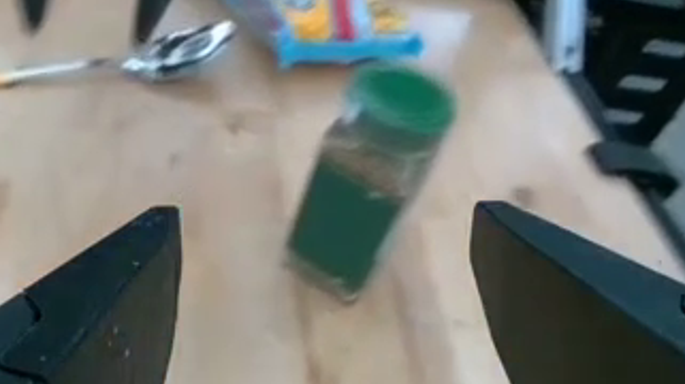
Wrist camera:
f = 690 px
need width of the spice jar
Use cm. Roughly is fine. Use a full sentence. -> The real-world width of the spice jar is close to 4 cm.
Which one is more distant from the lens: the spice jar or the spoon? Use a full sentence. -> Checking the spice jar against the spoon, the farther from the camera turns out to be the spoon.
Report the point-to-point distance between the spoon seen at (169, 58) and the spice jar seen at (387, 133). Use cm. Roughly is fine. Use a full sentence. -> Taking depth into account, the spoon seen at (169, 58) and the spice jar seen at (387, 133) are 19 cm apart.
